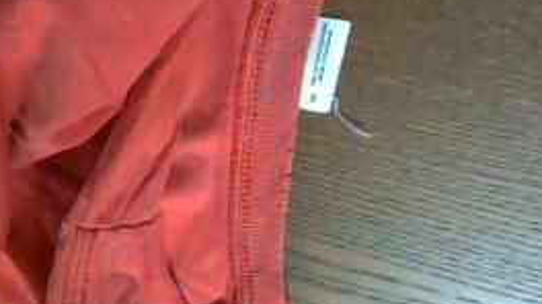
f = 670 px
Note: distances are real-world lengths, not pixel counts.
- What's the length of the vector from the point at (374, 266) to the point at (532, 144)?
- 6.9 centimeters
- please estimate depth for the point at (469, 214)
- 25.3 centimeters
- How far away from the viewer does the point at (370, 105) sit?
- 24.4 centimeters
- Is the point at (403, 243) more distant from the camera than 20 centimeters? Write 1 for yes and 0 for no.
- 1
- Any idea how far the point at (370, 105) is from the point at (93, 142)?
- 9.9 centimeters
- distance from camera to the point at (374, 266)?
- 26.4 centimeters
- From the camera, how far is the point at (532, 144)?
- 24.3 centimeters
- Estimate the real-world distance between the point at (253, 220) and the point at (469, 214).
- 7.6 centimeters
